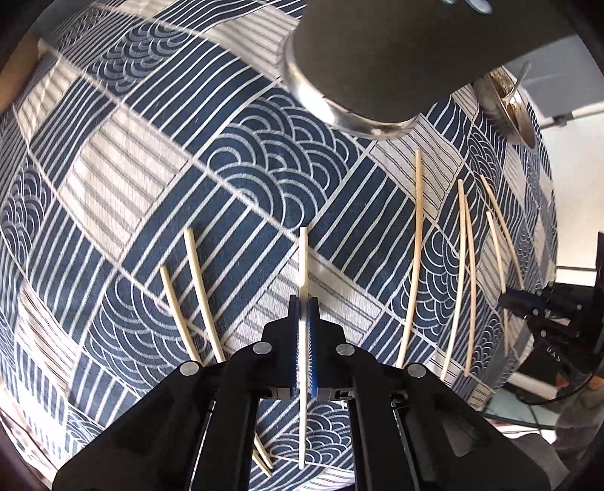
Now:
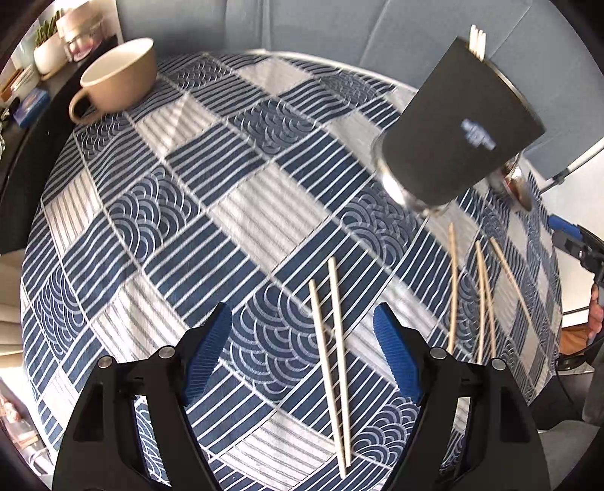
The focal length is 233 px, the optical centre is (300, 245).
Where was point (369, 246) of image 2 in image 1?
[253, 199]
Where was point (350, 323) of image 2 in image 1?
[229, 320]
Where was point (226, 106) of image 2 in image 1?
[91, 54]
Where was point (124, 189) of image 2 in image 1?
[6, 193]
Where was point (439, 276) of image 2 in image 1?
[392, 236]
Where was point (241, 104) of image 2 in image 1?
[107, 45]
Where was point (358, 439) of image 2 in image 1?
[276, 445]
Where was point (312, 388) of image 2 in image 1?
hidden
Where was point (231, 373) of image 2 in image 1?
[114, 378]
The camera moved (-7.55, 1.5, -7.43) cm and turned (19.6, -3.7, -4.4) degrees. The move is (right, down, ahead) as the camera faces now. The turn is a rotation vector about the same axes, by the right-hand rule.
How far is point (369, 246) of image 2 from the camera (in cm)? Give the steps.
Match in image 1: (253, 199)
Lens distortion: small
With the camera's turn undone = (253, 199) rotated by (-19.6, 3.7, 4.4) degrees = (270, 277)
Disparity in x = 270 - 369 = -99 px
Pixels from centre = 270 - 300 = -30 px
Depth = (focal length * move right - pixels from centre * move ahead) / disparity = (233 * (-7.55) - (-30) * (-7.43)) / (-99) = (-1759.15 - 222.9) / (-99) = -1982.05 / (-99) = 20.0 cm
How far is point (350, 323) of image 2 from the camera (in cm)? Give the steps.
Match in image 1: (229, 320)
Lens distortion: small
With the camera's turn undone = (229, 320) rotated by (-19.6, 3.7, 4.4) degrees = (224, 414)
Disparity in x = 224 - 350 = -126 px
Pixels from centre = 224 - 300 = -76 px
Depth = (focal length * move right - pixels from centre * move ahead) / disparity = (233 * (-7.55) - (-76) * (-7.43)) / (-126) = (-1759.15 - 564.68) / (-126) = -2323.83 / (-126) = 18.4 cm
